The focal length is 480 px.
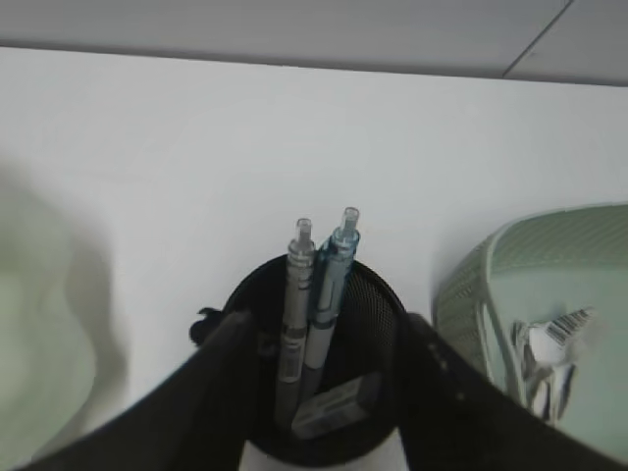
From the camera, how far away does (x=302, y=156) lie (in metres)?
0.338

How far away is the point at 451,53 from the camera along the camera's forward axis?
0.366 meters

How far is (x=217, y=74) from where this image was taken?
346mm

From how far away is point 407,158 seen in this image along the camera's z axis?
0.356 m

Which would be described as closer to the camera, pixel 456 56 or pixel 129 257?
pixel 129 257

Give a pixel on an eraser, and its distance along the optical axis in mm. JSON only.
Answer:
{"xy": [339, 405], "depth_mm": 203}

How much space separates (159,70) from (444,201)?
22.2cm

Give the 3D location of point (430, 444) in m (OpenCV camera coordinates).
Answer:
(0.021, 0.041, 0.088)

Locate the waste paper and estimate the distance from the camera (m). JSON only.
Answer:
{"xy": [549, 339], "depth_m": 0.317}

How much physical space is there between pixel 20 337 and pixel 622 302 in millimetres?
382

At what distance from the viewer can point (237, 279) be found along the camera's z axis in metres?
0.300

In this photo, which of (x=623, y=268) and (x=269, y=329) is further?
(x=623, y=268)

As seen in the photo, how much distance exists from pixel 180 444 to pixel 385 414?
0.480ft

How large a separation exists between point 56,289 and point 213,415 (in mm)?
196

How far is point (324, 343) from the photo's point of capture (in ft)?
0.723

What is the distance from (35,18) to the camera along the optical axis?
0.296 m

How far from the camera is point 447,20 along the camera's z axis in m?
0.329

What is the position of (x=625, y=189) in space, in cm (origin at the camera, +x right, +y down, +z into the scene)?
(24.8, -2.2, 38.8)

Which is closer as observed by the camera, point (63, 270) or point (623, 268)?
point (63, 270)
